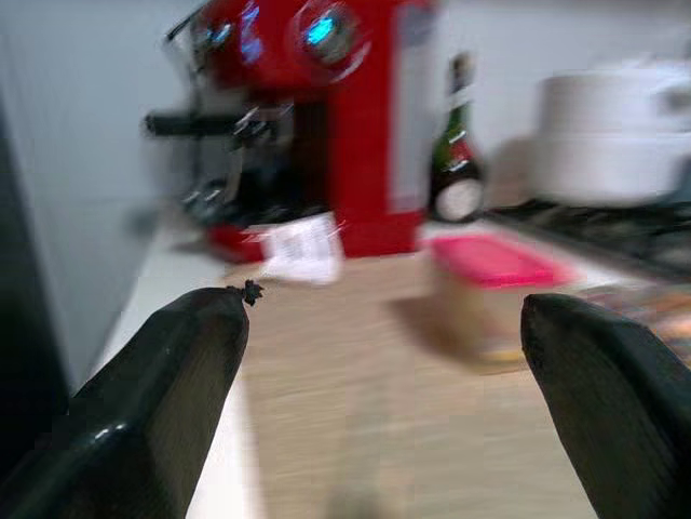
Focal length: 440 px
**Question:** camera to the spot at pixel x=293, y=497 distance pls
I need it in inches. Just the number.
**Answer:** 7.1

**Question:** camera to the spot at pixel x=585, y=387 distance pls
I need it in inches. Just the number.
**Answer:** 3.0

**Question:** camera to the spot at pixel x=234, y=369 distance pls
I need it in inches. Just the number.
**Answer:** 3.7

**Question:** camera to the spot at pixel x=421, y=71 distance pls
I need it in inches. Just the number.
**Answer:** 17.9

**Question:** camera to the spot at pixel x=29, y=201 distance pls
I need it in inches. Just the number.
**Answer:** 21.4

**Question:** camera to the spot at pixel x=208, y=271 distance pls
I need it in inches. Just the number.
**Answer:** 17.5

